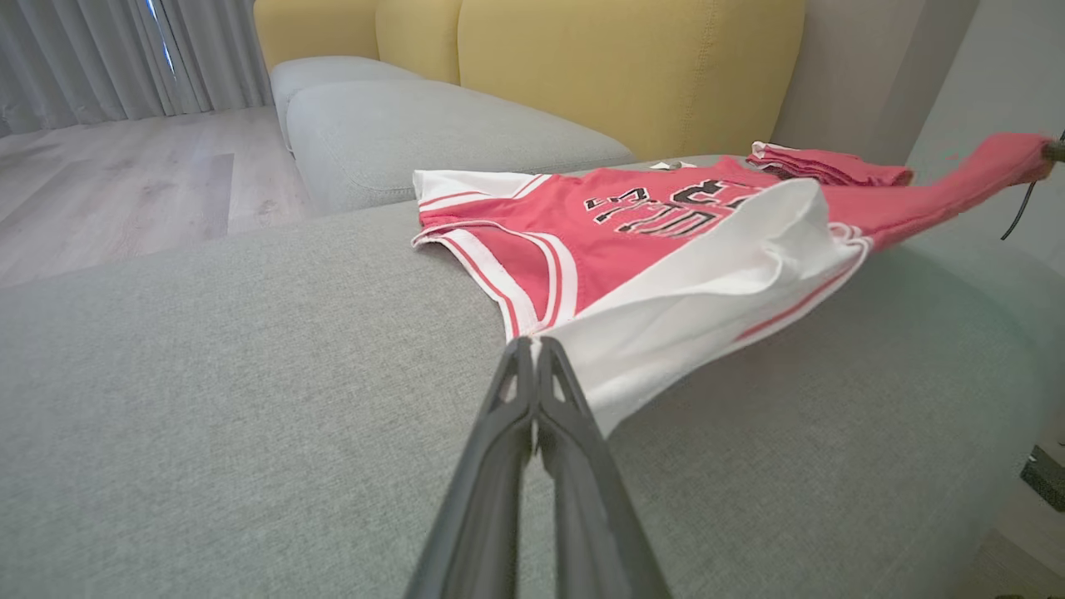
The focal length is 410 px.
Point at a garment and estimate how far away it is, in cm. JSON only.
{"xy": [837, 169], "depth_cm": 44.8}
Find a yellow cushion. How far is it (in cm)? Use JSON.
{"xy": [663, 71], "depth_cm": 74.7}
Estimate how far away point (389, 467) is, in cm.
17.1
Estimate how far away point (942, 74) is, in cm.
77.0
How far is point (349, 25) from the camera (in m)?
2.206
